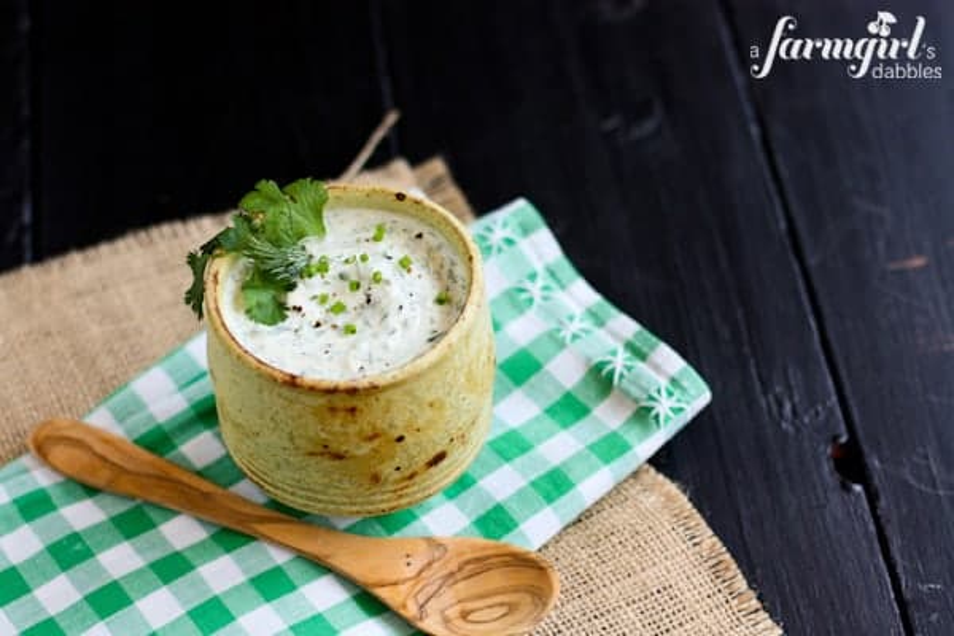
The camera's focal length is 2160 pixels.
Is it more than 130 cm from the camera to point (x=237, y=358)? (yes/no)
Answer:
no
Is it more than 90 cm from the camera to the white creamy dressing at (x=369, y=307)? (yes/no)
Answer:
no
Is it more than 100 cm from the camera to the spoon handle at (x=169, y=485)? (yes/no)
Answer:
no
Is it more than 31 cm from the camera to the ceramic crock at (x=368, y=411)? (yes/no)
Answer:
yes
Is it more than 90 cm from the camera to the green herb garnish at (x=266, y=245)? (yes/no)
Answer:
no
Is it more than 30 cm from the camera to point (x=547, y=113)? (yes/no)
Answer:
yes
